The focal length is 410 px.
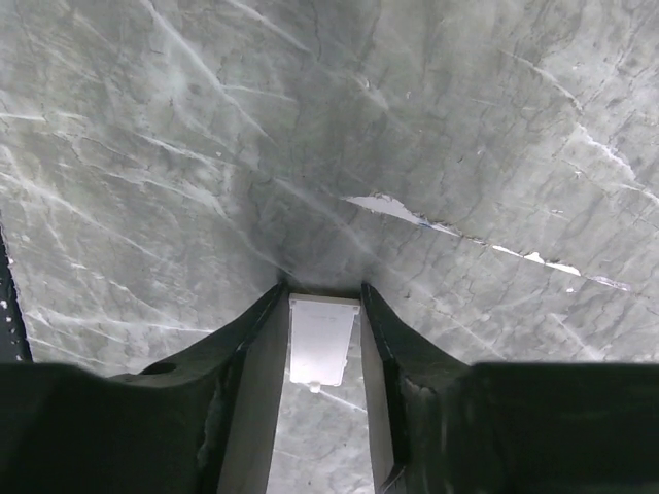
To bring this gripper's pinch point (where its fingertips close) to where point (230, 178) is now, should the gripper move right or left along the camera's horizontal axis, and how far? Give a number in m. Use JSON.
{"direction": "left", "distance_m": 0.026}

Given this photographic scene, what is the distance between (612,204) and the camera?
0.12 meters

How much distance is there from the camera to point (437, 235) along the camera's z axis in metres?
0.13

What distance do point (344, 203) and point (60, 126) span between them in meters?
0.08

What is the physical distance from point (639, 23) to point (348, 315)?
0.12 metres

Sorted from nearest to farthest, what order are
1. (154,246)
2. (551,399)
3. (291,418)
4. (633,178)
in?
(551,399), (633,178), (154,246), (291,418)

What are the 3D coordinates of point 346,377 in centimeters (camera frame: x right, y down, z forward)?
(0.4, 6.2, 18.9)

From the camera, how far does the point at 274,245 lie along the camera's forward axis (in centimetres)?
13.5

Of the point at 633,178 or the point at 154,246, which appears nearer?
the point at 633,178

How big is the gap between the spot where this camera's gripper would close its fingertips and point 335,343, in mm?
30

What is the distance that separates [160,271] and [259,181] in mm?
56

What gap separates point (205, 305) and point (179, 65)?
91 mm

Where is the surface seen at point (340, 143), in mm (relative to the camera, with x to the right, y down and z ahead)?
(1, -28, 110)

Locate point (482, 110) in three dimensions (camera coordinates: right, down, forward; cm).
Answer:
(3.7, -3.4, 10.3)

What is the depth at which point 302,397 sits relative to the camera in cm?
20.4

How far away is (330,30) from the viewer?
91 mm

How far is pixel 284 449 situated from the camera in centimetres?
24.7

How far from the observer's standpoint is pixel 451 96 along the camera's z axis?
0.10 m

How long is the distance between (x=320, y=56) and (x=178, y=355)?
7.4 centimetres

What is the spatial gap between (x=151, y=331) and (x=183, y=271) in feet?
0.14

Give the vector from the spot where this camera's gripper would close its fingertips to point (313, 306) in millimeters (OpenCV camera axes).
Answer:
(-4, 5, 3)

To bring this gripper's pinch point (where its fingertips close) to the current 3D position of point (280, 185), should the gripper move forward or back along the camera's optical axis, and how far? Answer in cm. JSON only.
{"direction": "back", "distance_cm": 3.0}

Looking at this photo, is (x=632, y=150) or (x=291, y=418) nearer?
(x=632, y=150)

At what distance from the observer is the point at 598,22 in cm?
8.9

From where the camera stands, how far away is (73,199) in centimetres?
12.5

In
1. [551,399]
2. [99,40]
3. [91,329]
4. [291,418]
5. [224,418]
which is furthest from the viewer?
[291,418]

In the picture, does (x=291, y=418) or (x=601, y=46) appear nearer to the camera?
(x=601, y=46)
